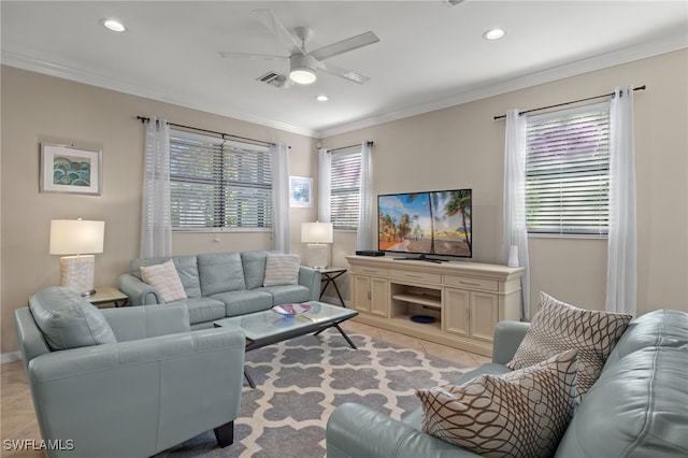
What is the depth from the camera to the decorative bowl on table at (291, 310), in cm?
334.6
